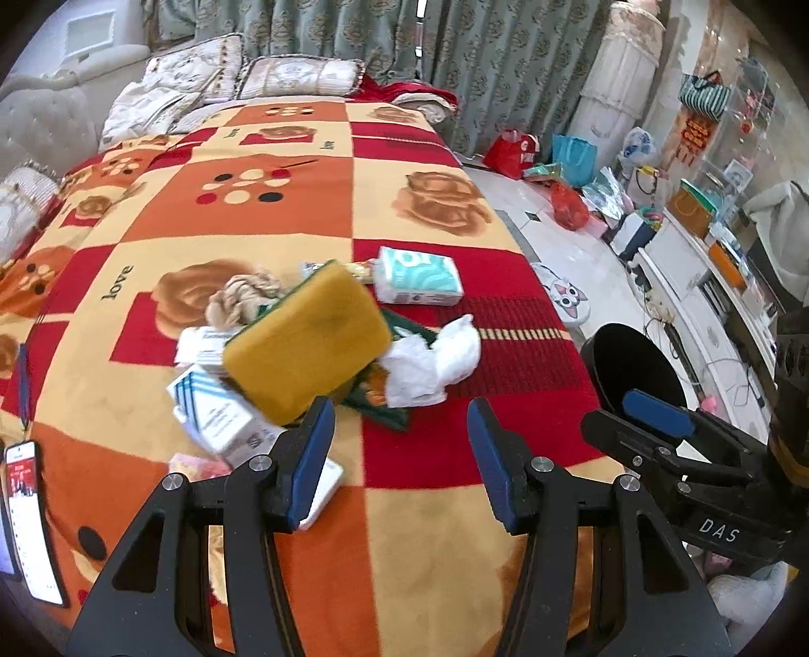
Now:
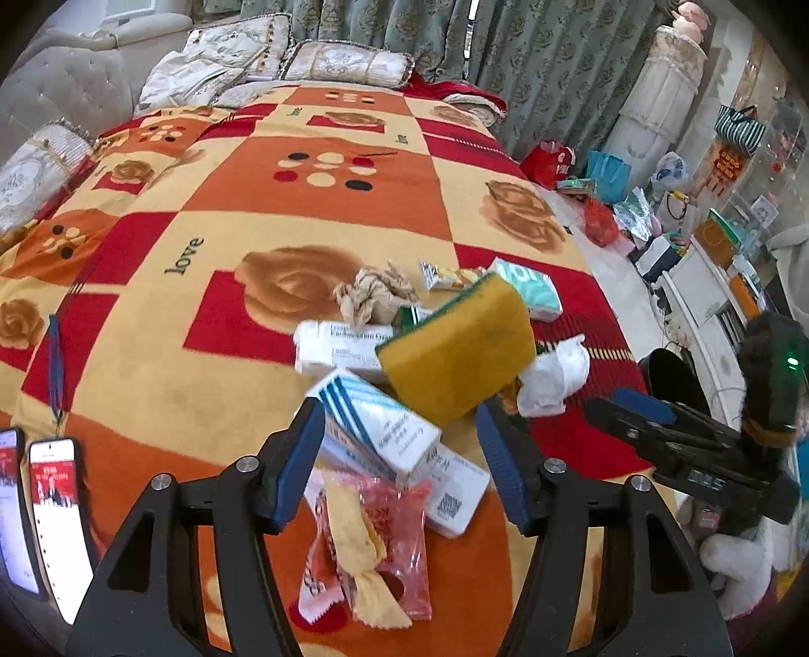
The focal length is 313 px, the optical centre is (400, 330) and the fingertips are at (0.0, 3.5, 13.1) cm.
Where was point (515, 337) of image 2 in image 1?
[356, 324]
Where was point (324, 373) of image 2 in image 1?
[185, 370]
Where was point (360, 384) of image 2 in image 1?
[205, 377]
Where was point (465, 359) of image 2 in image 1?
[295, 349]
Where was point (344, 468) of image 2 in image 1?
[202, 453]
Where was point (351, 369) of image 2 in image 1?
[204, 366]
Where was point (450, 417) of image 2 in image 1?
[294, 407]
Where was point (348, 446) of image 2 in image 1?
[193, 431]
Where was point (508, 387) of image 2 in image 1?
[374, 376]
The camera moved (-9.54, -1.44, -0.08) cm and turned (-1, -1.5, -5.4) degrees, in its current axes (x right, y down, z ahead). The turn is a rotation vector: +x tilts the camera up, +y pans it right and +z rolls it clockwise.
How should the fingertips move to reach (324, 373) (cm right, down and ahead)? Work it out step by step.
Same point in image 1: (185, 370)
Lens distortion: too large to triangulate
Depth ~ 19.0 cm
Right of the camera = (x - centre x) * depth / focal length = (324 - 400) * 19.0 / 313 = -4.6 cm
Down from the camera = (y - centre y) * depth / focal length = (373 - 330) * 19.0 / 313 = 2.6 cm
Offset = (right, down, depth) - fingertips = (-4.6, 2.6, 19.0) - (0.0, 3.5, 13.1) = (-4.6, -0.9, 5.9) cm
Would the fingertips close on that exact spot? no
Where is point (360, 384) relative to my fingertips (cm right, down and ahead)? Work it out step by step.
Same point in image 1: (205, 377)
Lens distortion: too large to triangulate
Depth ~ 16.6 cm
Right of the camera = (x - centre x) * depth / focal length = (360 - 400) * 16.6 / 313 = -2.1 cm
Down from the camera = (y - centre y) * depth / focal length = (384 - 330) * 16.6 / 313 = 2.9 cm
Offset = (right, down, depth) - fingertips = (-2.1, 2.9, 16.6) - (0.0, 3.5, 13.1) = (-2.1, -0.6, 3.5) cm
Would the fingertips close on that exact spot? no
